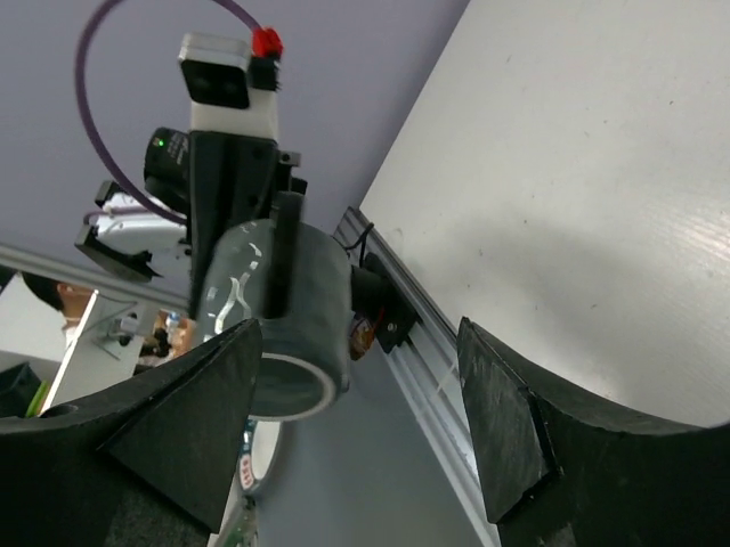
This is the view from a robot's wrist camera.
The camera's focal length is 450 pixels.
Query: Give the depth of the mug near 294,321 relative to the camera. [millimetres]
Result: ~219 millimetres
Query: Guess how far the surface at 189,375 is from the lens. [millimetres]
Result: ~93 millimetres
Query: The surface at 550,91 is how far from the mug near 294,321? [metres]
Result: ~0.431 metres
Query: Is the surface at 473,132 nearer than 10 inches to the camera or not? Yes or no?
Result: no
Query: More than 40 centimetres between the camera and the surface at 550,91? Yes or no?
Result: yes
